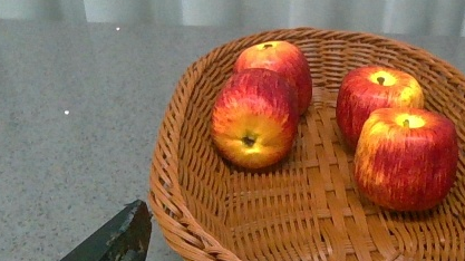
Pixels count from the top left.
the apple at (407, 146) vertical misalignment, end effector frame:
84 mm down
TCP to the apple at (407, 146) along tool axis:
147 mm
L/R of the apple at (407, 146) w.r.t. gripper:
right
